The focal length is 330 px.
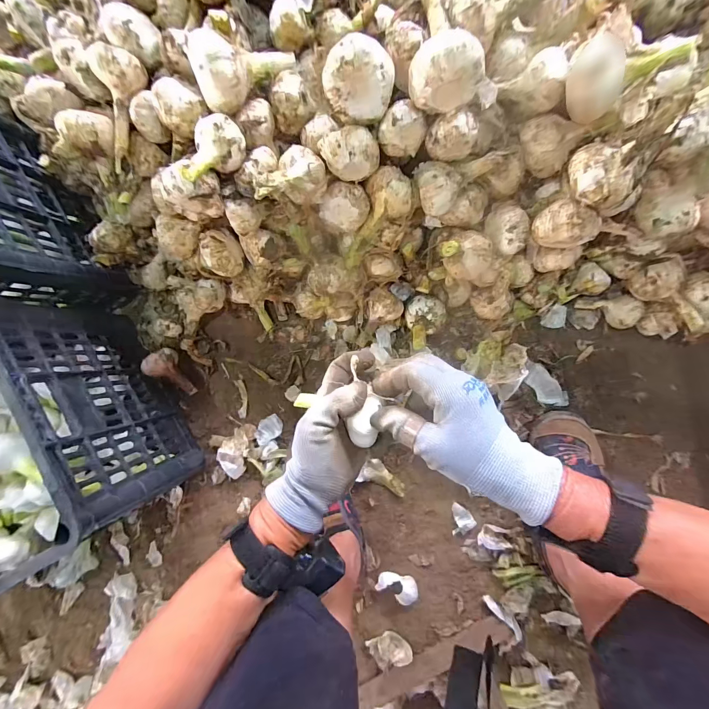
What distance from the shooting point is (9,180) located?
1.474 ft

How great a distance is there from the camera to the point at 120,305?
58.2 centimetres

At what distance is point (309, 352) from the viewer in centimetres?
52.2

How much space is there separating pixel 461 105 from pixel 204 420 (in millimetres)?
554

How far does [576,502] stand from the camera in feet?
0.748

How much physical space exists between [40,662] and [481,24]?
3.833 feet

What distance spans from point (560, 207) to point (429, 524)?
452mm

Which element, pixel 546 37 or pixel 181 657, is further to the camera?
pixel 546 37

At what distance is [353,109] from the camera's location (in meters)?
0.310

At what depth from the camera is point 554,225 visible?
0.336 metres

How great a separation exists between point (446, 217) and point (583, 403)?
0.319 m

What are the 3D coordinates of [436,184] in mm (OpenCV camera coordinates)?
(85, -176, 347)

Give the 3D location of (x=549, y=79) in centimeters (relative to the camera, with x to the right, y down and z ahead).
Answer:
(17.3, -24.3, 29.6)

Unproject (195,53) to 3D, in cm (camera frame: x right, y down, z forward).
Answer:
(-13.9, -26.3, 29.3)

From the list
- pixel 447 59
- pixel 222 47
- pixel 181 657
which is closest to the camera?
pixel 181 657

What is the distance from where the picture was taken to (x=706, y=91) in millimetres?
285

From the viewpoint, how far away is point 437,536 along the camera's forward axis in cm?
51.1

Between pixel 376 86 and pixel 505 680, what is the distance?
30.04 inches

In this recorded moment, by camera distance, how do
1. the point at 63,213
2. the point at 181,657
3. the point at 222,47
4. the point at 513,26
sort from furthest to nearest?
the point at 63,213
the point at 513,26
the point at 222,47
the point at 181,657

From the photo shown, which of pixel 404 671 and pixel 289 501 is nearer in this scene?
pixel 289 501

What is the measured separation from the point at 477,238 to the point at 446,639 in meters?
0.574

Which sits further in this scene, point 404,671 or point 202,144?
point 404,671

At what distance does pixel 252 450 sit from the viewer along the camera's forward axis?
21.08 inches
